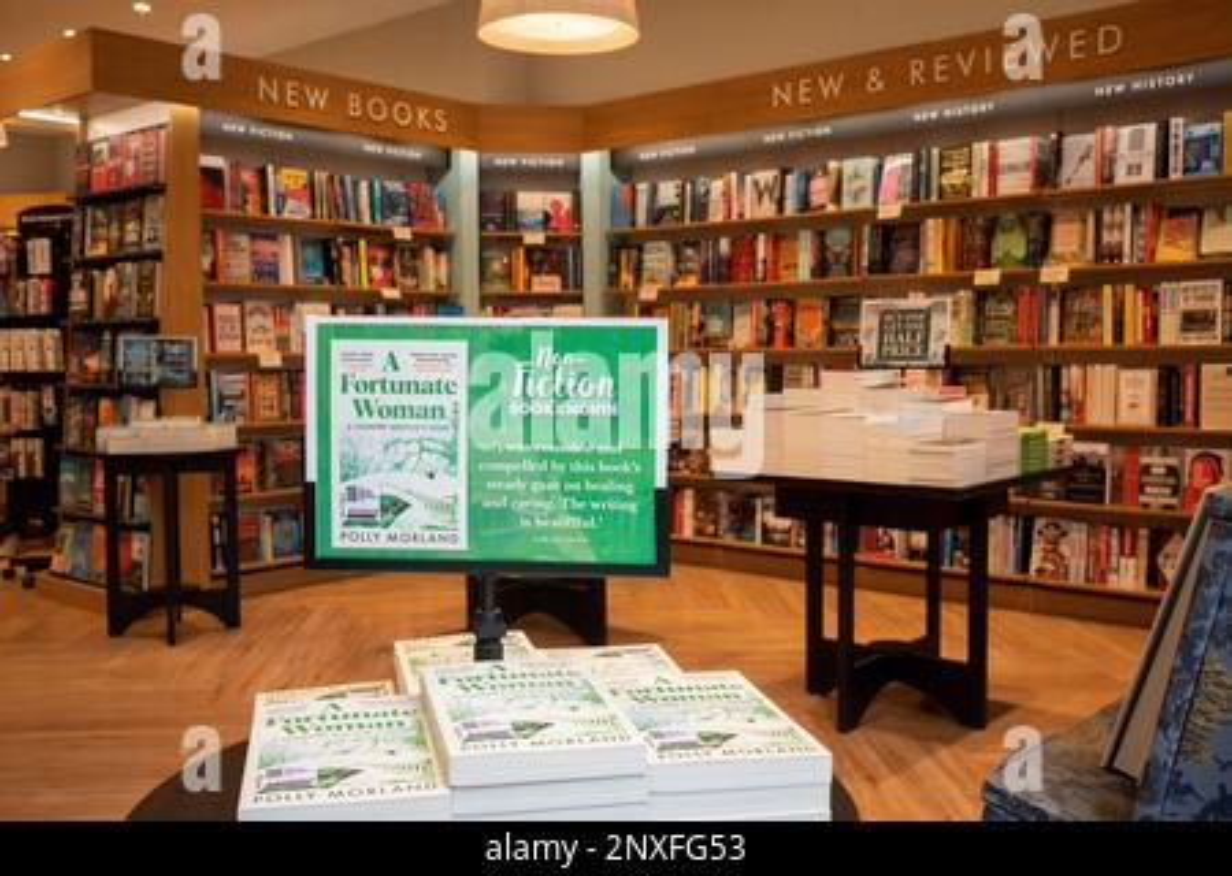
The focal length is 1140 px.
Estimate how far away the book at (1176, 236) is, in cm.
527.3
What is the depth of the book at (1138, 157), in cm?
529.7
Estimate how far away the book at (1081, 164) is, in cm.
550.0
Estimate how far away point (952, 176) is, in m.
5.88
